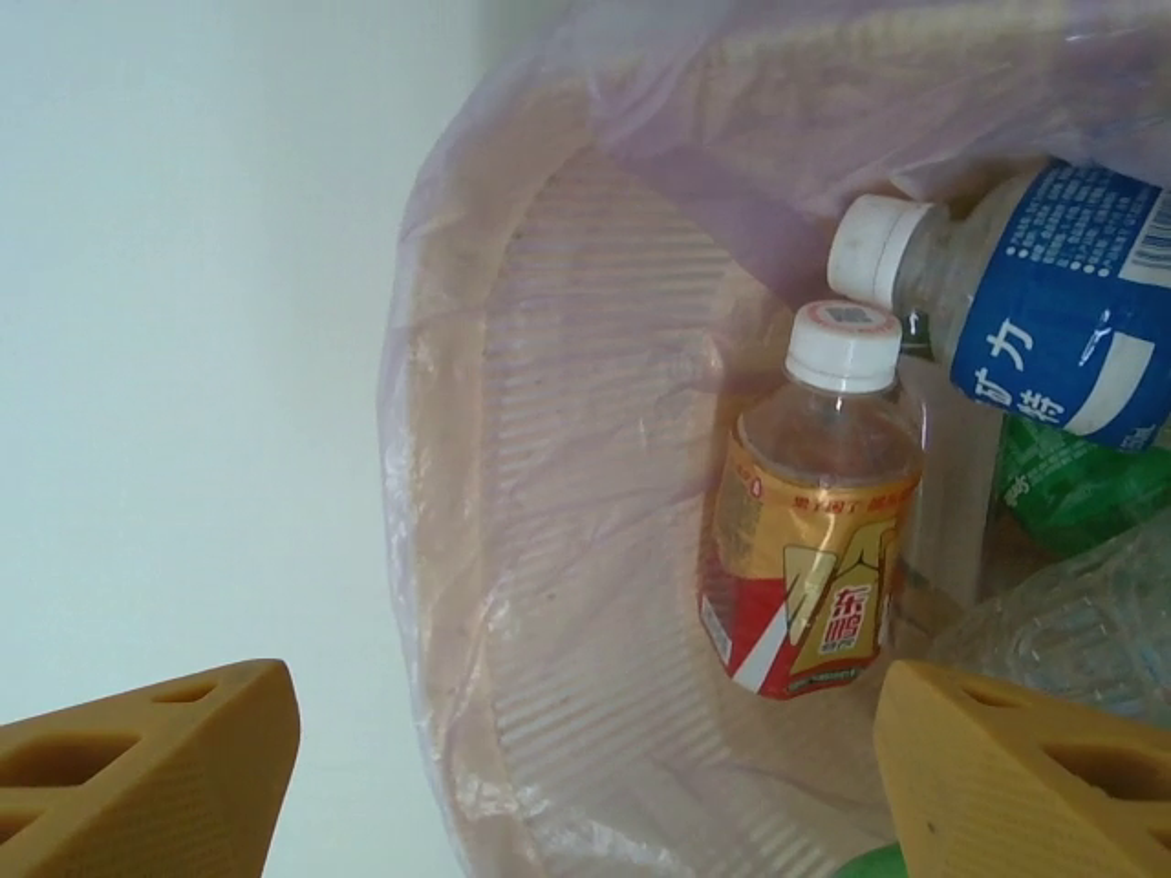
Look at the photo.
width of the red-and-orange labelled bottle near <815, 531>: 56 millimetres
